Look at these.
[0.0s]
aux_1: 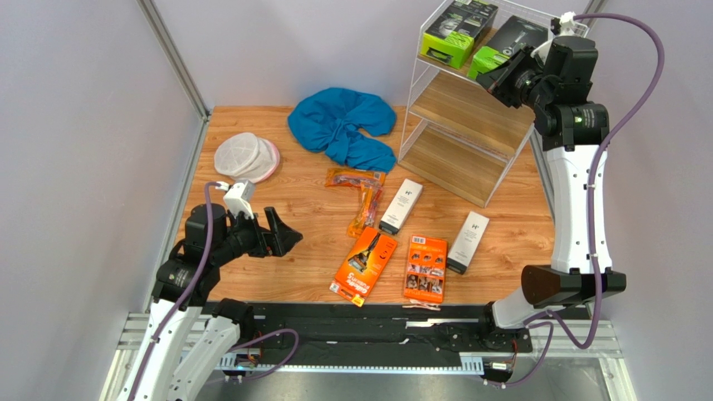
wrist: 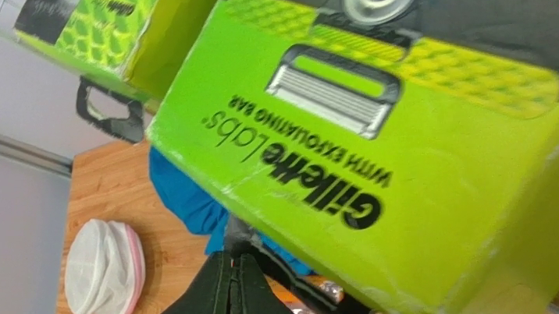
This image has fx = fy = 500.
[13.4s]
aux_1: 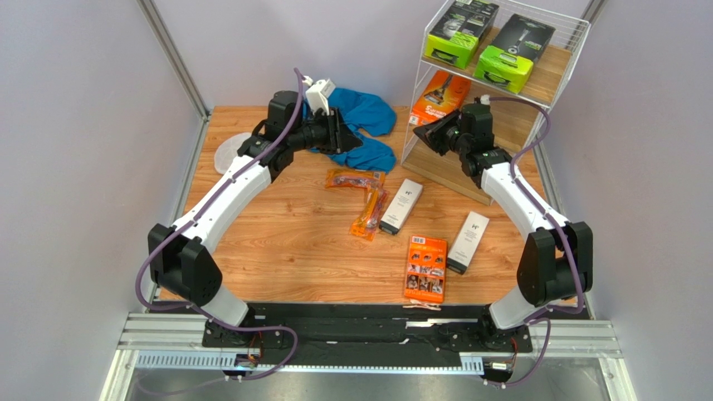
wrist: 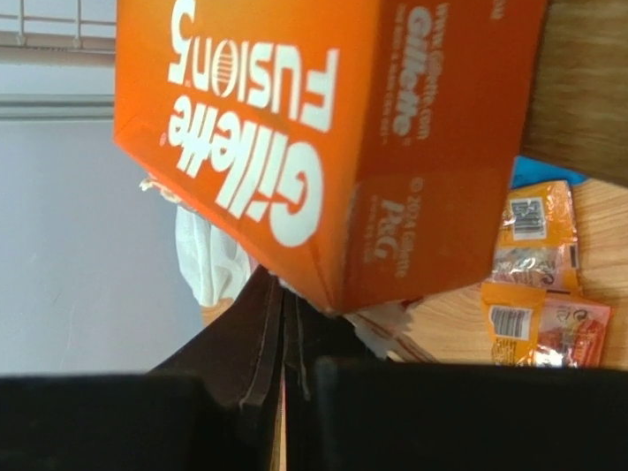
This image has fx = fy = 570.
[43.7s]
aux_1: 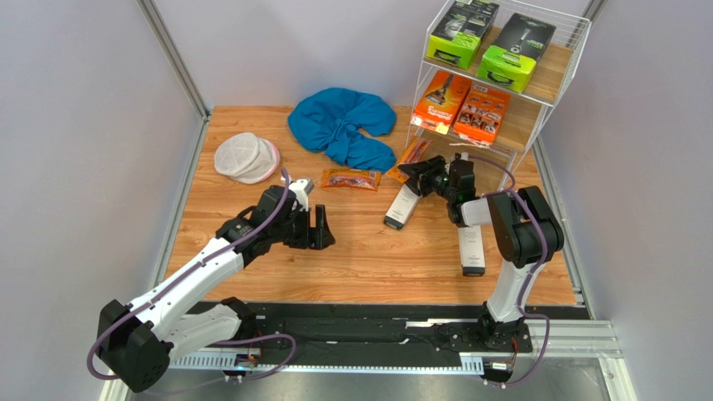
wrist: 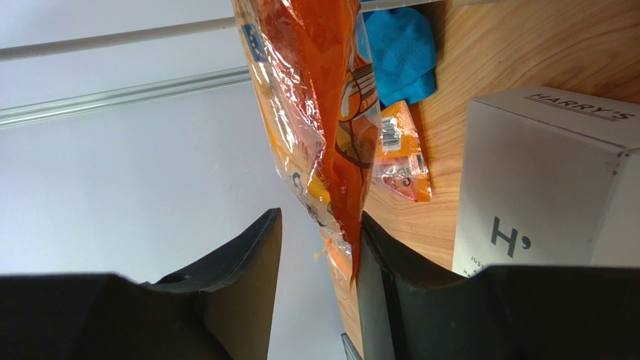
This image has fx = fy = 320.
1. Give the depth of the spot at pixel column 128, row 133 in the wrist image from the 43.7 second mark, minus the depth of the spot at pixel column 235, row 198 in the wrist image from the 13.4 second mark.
68.7 centimetres
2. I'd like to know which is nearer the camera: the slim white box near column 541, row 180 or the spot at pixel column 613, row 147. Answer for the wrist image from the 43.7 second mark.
The spot at pixel column 613, row 147
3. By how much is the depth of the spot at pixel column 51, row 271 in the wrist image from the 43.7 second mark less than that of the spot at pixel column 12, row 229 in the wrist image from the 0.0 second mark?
13.6 centimetres
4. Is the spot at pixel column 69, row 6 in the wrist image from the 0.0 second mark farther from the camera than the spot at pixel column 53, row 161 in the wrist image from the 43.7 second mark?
No
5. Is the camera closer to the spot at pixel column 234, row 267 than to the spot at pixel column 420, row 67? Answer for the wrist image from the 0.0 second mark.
No
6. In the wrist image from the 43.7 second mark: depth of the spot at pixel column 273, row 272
About 12.2 centimetres
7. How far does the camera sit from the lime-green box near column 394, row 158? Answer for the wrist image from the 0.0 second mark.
About 9.2 centimetres
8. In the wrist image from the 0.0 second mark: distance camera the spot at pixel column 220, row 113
About 12.0 centimetres
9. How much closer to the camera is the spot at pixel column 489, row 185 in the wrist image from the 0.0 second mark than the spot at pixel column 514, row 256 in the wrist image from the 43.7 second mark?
3.3 centimetres
